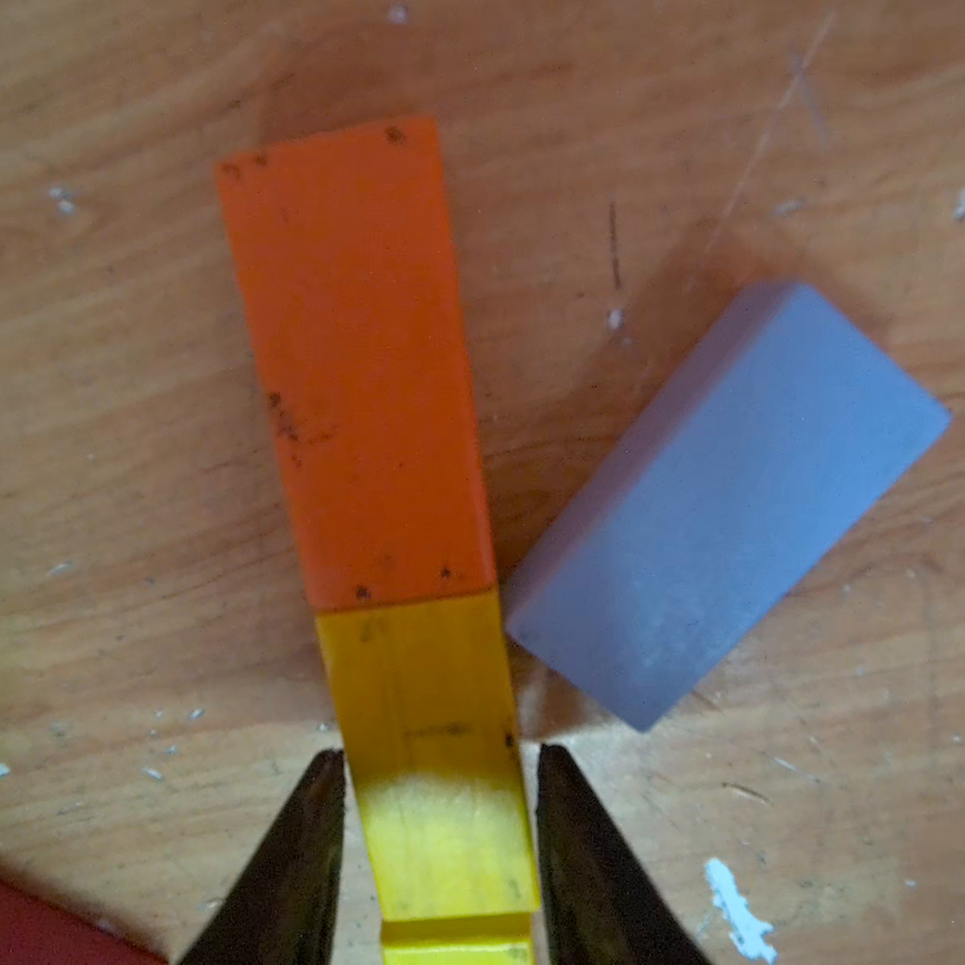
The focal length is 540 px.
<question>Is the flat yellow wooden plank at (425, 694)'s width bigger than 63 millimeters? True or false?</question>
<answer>False</answer>
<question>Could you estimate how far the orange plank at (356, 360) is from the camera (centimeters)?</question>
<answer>Roughly 7.4 centimeters from the viewpoint.</answer>
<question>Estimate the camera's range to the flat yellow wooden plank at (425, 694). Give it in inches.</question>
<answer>The flat yellow wooden plank at (425, 694) sits about 3.4 inches away.</answer>
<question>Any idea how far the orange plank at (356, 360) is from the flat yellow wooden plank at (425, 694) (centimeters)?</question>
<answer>The distance is about 5.0 centimeters.</answer>
